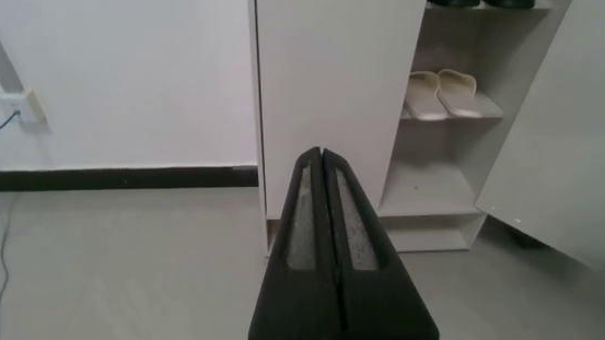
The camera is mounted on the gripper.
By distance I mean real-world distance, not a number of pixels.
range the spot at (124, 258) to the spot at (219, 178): 32.9 centimetres
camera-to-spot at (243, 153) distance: 102.0 centimetres
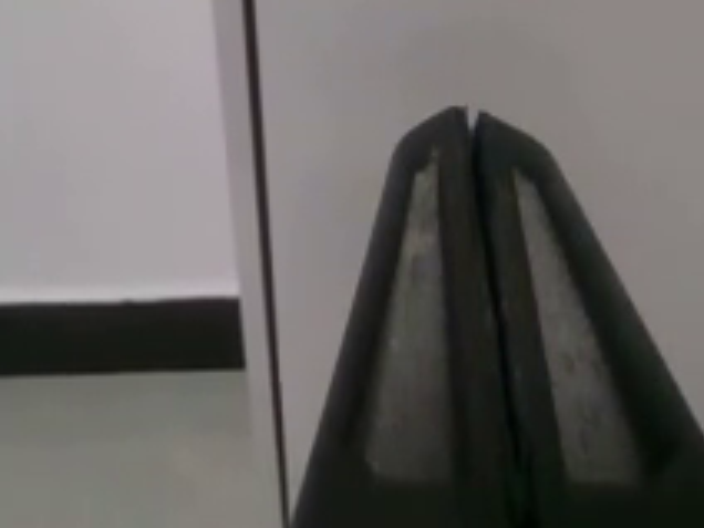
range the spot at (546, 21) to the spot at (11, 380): 63.1 centimetres
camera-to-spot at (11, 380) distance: 85.3 centimetres
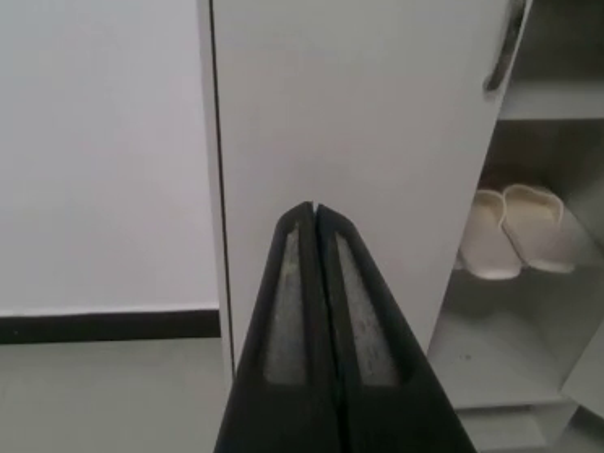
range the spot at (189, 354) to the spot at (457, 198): 64.8 centimetres
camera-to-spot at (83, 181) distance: 80.4 centimetres
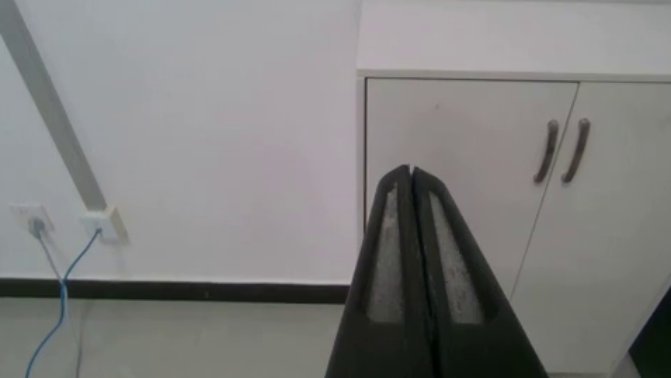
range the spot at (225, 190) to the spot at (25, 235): 53.0 centimetres
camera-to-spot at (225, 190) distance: 103.1 centimetres
